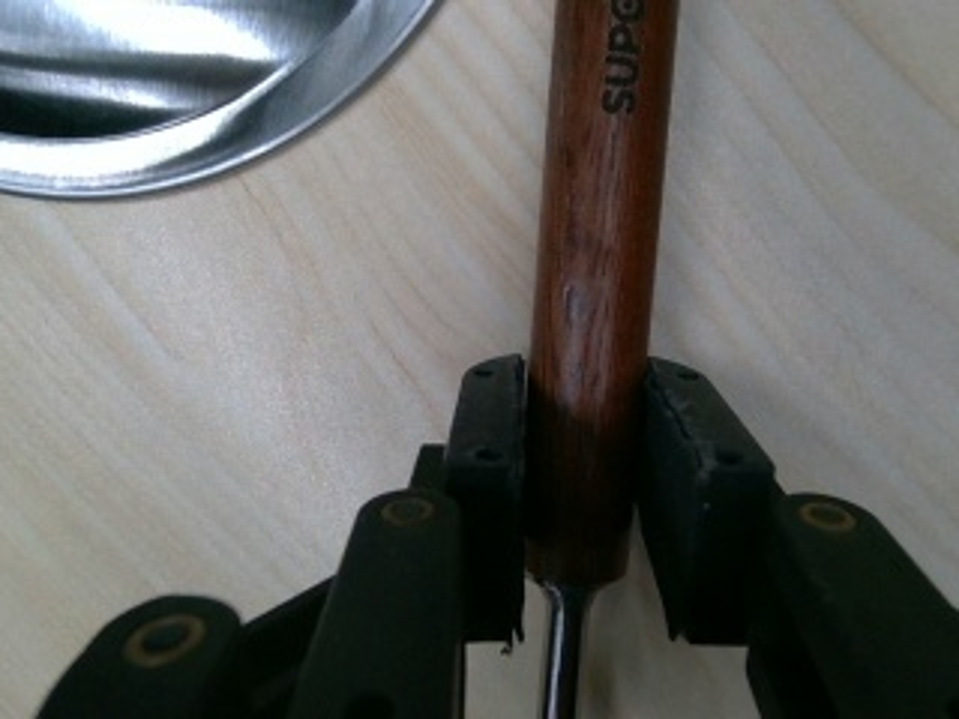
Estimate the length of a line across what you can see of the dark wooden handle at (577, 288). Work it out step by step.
Actual span ≈ 1.5 cm
Opposite edges: (536, 285), (653, 295)
Span in pixels = √((653 − 536)² + (295 − 285)²) = 117 px
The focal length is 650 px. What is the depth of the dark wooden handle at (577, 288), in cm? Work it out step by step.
Depth = focal length × actual span / span in pixels = 650 × 1.5 / 117 = 8.3 cm
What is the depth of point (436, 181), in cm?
11.2
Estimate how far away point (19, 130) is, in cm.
11.2
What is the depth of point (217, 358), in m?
0.116
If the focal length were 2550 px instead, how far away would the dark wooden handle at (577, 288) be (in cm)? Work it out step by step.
Depth = focal length × actual span / span in pixels = 2550 × 1.5 / 117 = 32.7 cm
